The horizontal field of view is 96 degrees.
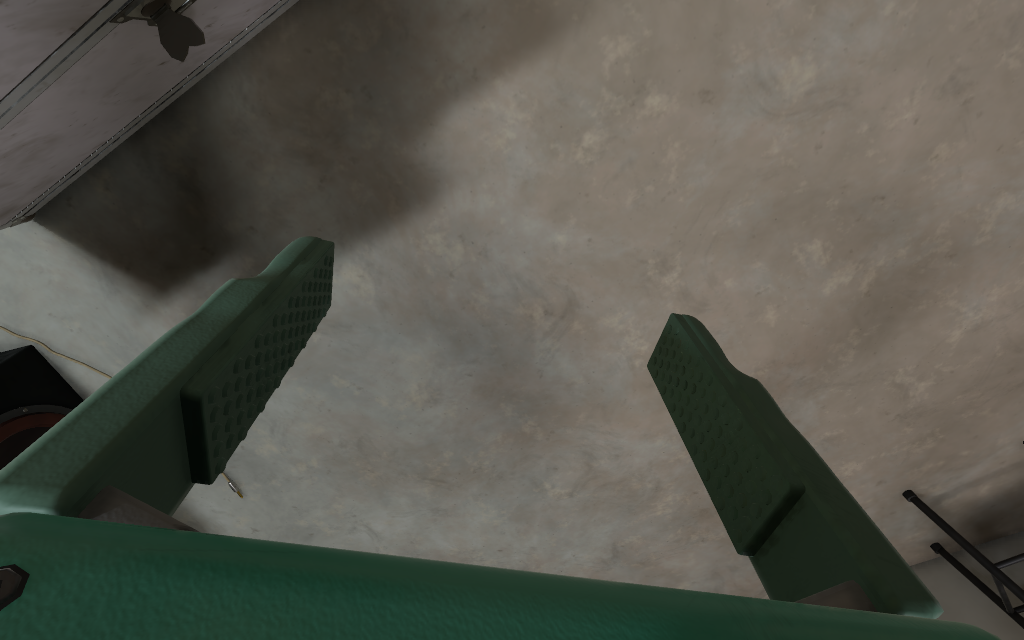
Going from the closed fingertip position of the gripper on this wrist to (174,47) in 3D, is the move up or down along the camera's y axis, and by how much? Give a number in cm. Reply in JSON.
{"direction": "up", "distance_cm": 27.5}

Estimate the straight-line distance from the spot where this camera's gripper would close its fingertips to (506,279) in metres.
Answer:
0.803

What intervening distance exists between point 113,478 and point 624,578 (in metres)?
1.679

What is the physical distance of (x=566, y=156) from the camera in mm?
829

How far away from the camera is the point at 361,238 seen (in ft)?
2.932

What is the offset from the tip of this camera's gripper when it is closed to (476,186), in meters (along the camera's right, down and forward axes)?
(-0.063, -0.242, 0.705)

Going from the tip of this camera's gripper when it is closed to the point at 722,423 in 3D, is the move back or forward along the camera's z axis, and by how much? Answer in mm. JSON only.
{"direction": "back", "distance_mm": 34}

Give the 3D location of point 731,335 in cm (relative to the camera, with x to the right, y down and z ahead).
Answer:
(48.9, 3.4, 102.9)

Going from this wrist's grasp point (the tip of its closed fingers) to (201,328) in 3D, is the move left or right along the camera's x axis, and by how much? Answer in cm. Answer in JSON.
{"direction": "left", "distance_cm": 5.5}

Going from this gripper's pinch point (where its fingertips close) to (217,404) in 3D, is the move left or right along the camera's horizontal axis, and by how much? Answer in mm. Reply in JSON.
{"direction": "left", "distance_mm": 48}

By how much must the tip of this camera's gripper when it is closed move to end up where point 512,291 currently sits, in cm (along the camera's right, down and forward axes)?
(0.4, -5.6, 81.3)

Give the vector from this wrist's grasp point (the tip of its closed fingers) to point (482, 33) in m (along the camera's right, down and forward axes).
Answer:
(-0.044, -0.451, 0.586)

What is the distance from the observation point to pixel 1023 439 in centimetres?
121.8

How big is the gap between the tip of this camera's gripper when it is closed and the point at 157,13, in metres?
0.555

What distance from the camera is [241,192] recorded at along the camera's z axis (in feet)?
2.769

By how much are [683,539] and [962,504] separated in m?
0.805

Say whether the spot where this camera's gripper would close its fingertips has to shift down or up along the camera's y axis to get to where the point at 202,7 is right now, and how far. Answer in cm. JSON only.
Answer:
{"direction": "up", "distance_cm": 35.3}

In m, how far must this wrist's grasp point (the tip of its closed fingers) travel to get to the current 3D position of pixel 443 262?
0.796

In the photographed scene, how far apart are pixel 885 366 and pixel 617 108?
890mm

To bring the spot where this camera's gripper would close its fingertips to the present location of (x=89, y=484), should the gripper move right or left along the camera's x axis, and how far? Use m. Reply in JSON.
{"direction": "left", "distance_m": 0.049}
